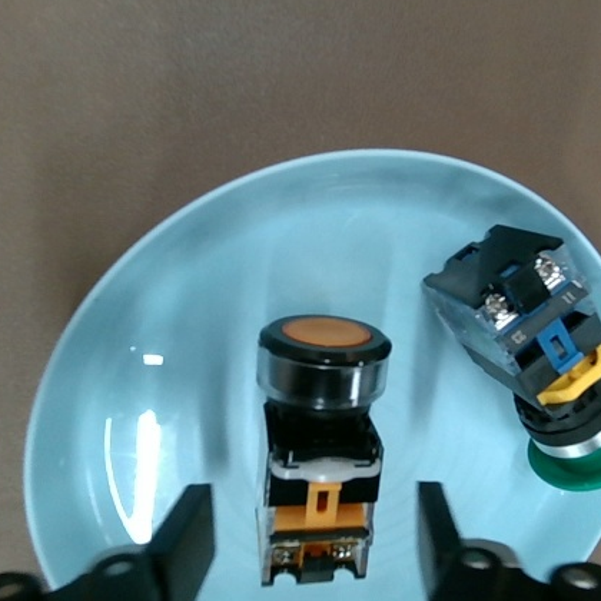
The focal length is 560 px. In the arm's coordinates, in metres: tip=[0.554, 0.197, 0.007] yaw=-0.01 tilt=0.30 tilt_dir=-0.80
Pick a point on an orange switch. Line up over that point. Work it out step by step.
Orange switch: pixel (319, 422)
Going straight down, the gripper lands at: (315, 509)
Offset right in the image: about 0.000 m
Offset up in the image: about 0.037 m
Image right, in the arm's axes = (cos(yaw), sin(yaw)) = (cos(-0.01), sin(-0.01)) = (1.000, -0.010)
Image up, in the arm's axes = (-sin(yaw), cos(yaw)) = (0.010, 1.000)
Move = offset right * image right + offset up * image up = 0.000 * (1.000, -0.010) + 0.037 * (0.010, 1.000) = (0.000, 0.037) m
Goal = tip + move = (0.554, 0.197) + (0.000, 0.037) = (0.554, 0.234) m
Distance to move = sqrt(0.000^2 + 0.037^2) = 0.037 m
Already lined up (within 0.02 m)? 0.037 >= 0.02, so no
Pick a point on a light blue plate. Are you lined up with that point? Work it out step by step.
Light blue plate: pixel (175, 365)
Going straight down, the gripper lands at: (315, 509)
Offset right in the image: about -0.036 m
Offset up in the image: about 0.044 m
Image right, in the arm's axes = (cos(yaw), sin(yaw)) = (cos(-0.01), sin(-0.01)) = (1.000, -0.010)
Image up, in the arm's axes = (-sin(yaw), cos(yaw)) = (0.010, 1.000)
Move = offset right * image right + offset up * image up = -0.036 * (1.000, -0.010) + 0.044 * (0.010, 1.000) = (-0.036, 0.044) m
Goal = tip + move = (0.554, 0.197) + (-0.036, 0.044) = (0.518, 0.241) m
Distance to move = sqrt((-0.036)^2 + 0.044^2) = 0.057 m
Lined up (within 0.02 m)? 0.057 >= 0.02, so no
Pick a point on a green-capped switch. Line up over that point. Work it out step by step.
Green-capped switch: pixel (545, 358)
Going straight down, the gripper lands at: (315, 509)
Offset right in the image: about 0.061 m
Offset up in the image: about 0.049 m
Image right, in the arm's axes = (cos(yaw), sin(yaw)) = (cos(-0.01), sin(-0.01)) = (1.000, -0.010)
Image up, in the arm's axes = (-sin(yaw), cos(yaw)) = (0.010, 1.000)
Move = offset right * image right + offset up * image up = 0.061 * (1.000, -0.010) + 0.049 * (0.010, 1.000) = (0.061, 0.048) m
Goal = tip + move = (0.554, 0.197) + (0.061, 0.048) = (0.615, 0.245) m
Distance to move = sqrt(0.061^2 + 0.048^2) = 0.078 m
Already lined up (within 0.02 m)? 0.078 >= 0.02, so no
